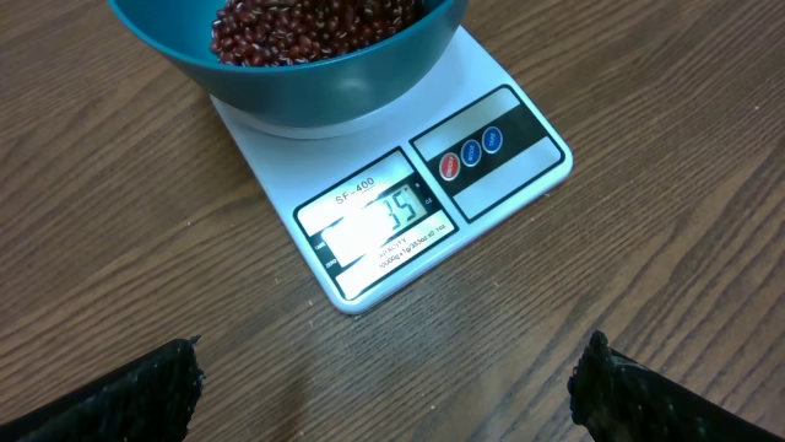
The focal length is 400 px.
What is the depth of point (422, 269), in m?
0.199
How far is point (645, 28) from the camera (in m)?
0.263
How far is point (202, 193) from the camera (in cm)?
23.6
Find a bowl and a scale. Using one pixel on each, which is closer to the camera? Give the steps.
Bowl: pixel (317, 93), depth ≈ 15.1 cm
Scale: pixel (394, 183), depth ≈ 21.0 cm
Compare the depths: 15.1 < 21.0
Closer to the camera: bowl
